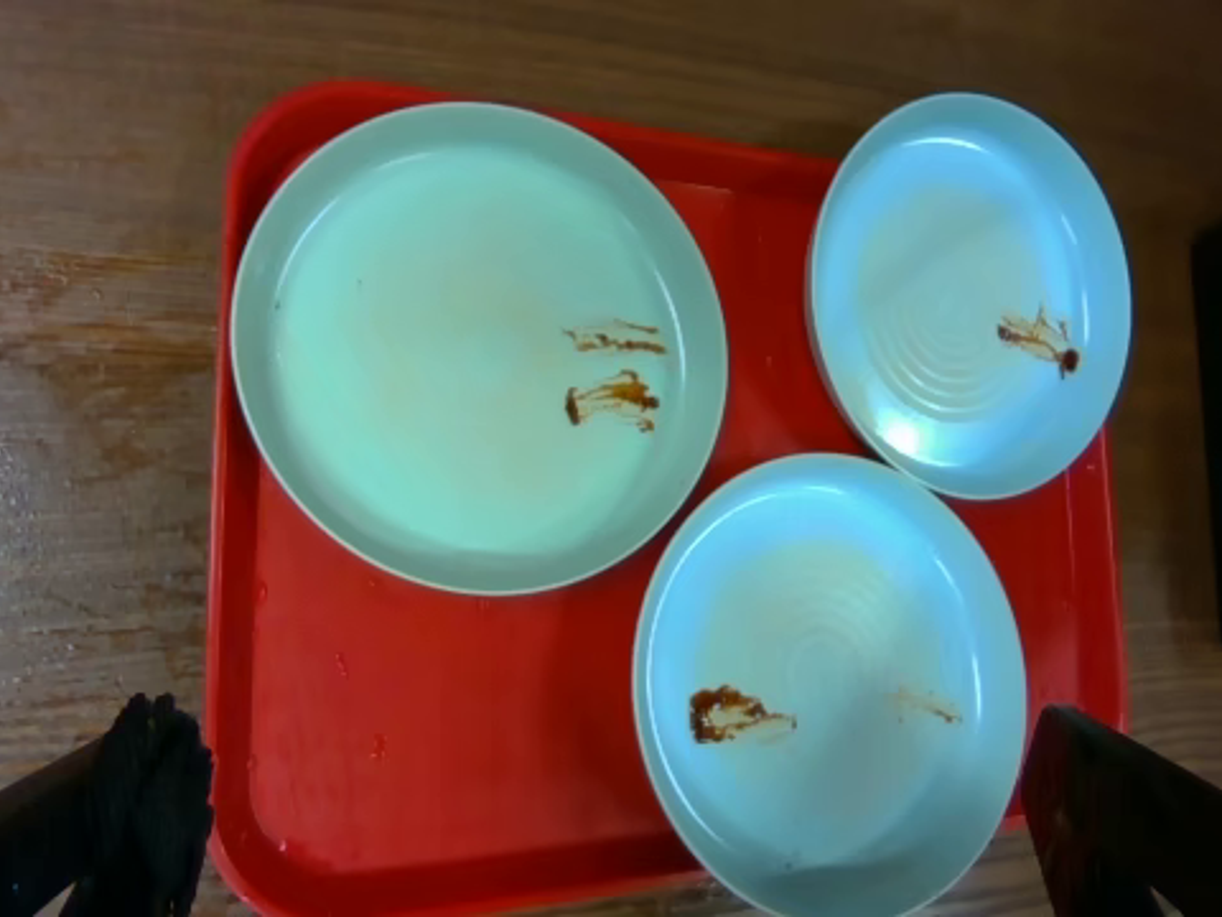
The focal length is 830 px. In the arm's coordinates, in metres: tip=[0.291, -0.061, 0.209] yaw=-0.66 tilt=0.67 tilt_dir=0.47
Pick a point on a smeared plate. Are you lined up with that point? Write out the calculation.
Smeared plate: pixel (966, 304)
Going straight down, the gripper lands at: (410, 632)
Error right in the picture ≈ 0.254 m
Error up in the picture ≈ 0.153 m
Picture right, in the arm's axes = (cos(yaw), sin(yaw)) = (cos(-0.66), sin(-0.66)) = (0.790, -0.613)
Picture up, in the arm's axes = (-sin(yaw), cos(yaw)) = (0.613, 0.790)
Move = error right * picture right + error up * picture up = 0.254 * (0.790, -0.613) + 0.153 * (0.613, 0.790) = (0.294, -0.035) m
New position = tip + move = (0.291, -0.061) + (0.294, -0.035) = (0.585, -0.096) m
Length of the move = sqrt(0.294^2 + (-0.035)^2) = 0.296 m
Lined up (within 0.02 m)? 0.296 >= 0.02, so no
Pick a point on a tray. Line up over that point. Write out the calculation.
Tray: pixel (428, 790)
Going straight down, the gripper lands at: (410, 632)
Error right in the picture ≈ 0.009 m
Error up in the picture ≈ -0.055 m
Picture right, in the arm's axes = (cos(yaw), sin(yaw)) = (cos(-0.66), sin(-0.66)) = (0.790, -0.613)
Picture up, in the arm's axes = (-sin(yaw), cos(yaw)) = (0.613, 0.790)
Move = error right * picture right + error up * picture up = 0.009 * (0.790, -0.613) + (-0.055) * (0.613, 0.790) = (-0.027, -0.049) m
New position = tip + move = (0.291, -0.061) + (-0.027, -0.049) = (0.264, -0.110) m
Length of the move = sqrt((-0.027)^2 + (-0.049)^2) = 0.056 m
Lined up before moving (within 0.02 m)? 0.056 >= 0.02, so no
